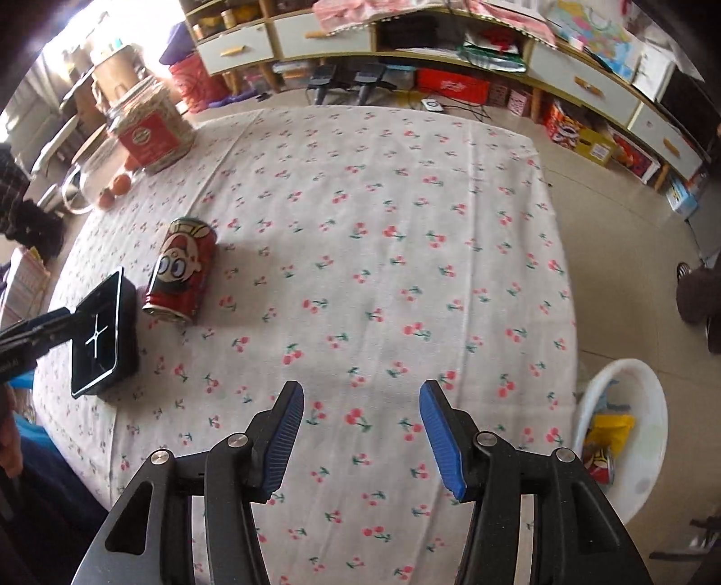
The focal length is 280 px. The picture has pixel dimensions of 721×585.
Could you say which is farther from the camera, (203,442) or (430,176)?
(430,176)

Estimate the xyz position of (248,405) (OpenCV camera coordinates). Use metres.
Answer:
(-0.084, 0.066, 0.185)

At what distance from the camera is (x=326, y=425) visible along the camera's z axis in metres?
0.18

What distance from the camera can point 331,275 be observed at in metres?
0.21

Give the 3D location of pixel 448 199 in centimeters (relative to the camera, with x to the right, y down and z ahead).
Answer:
(7.8, -10.7, 22.9)

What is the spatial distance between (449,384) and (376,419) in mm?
54

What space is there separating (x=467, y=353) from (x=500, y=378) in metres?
0.03

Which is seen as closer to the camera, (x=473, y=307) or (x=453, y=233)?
(x=473, y=307)

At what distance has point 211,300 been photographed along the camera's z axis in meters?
0.22

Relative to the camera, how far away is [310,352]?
194mm

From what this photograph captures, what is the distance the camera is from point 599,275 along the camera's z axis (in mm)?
523

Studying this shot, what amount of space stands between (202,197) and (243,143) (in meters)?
0.10

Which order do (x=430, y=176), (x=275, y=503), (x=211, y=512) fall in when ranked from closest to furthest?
(x=211, y=512), (x=275, y=503), (x=430, y=176)

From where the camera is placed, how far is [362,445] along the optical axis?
0.17m

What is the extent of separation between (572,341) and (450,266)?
126 mm

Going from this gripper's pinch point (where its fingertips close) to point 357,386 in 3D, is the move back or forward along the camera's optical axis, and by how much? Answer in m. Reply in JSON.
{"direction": "forward", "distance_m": 0.055}

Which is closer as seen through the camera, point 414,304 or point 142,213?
point 414,304

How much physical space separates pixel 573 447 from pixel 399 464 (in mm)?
147

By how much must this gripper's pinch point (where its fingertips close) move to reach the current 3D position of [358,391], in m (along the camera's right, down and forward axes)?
(-0.004, 0.014, 0.053)

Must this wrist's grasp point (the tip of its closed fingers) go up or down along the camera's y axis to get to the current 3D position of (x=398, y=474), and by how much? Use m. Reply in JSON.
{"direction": "down", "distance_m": 0.068}

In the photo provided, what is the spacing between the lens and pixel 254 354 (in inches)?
7.75

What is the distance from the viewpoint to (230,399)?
0.19 metres

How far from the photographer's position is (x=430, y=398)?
0.10 m

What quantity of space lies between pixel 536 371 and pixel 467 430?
138 mm

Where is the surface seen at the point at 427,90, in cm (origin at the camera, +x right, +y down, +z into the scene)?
(25.2, -87.8, 78.9)

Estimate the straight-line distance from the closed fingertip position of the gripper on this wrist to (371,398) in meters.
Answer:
0.05

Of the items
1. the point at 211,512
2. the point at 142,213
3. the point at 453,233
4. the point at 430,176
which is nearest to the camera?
the point at 211,512
